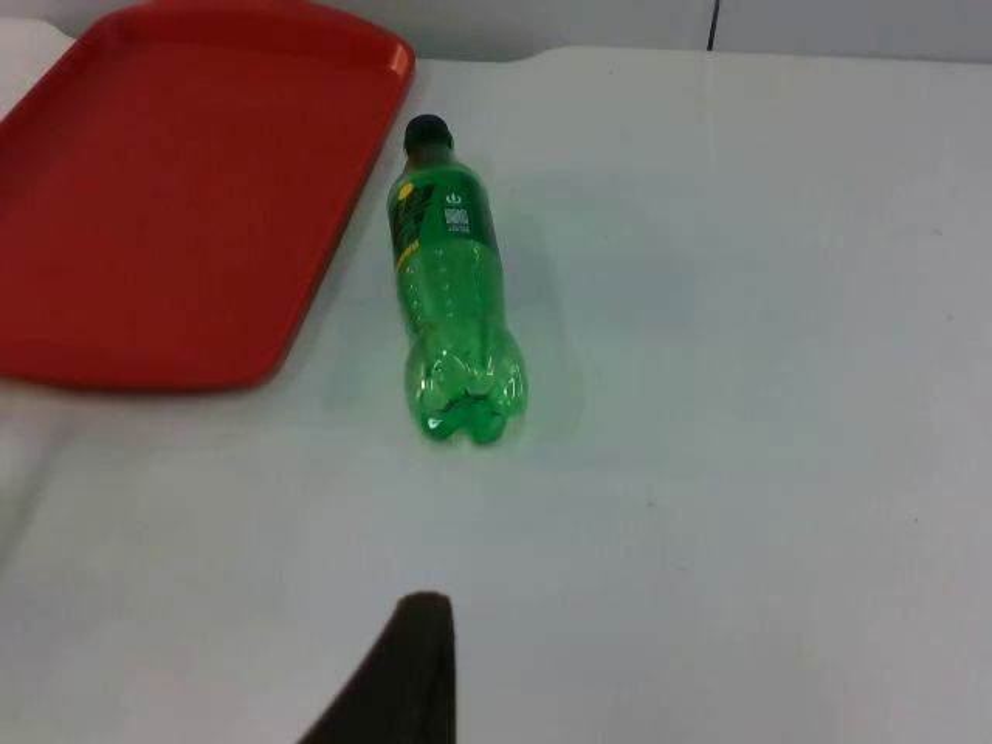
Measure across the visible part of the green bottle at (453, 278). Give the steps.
True size: about 5.6 cm
Endpoints: (398, 288), (501, 271)
Apparent size = sqrt((501 - 398)^2 + (288 - 271)^2) = 104 px
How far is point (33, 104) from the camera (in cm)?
66.2
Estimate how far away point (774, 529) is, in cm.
45.3
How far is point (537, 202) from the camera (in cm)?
61.4
